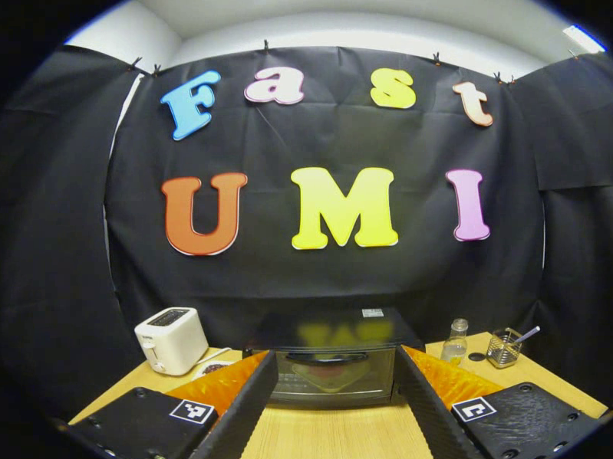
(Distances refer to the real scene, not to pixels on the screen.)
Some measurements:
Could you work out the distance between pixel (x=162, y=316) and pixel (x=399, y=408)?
My estimate is 63.2 centimeters.
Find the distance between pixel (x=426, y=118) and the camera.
It's roughly 76.7 centimeters from the lens.
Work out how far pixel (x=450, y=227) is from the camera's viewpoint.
About 73.0 centimeters.
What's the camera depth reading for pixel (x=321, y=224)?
About 76.6 centimeters from the camera.
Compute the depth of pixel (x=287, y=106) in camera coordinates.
Pixel (x=287, y=106) sits about 78.5 centimeters away.
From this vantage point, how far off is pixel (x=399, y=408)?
I'd say 34.0 centimeters.
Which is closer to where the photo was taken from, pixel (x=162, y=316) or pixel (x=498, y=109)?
It looks like pixel (x=162, y=316) is nearer.
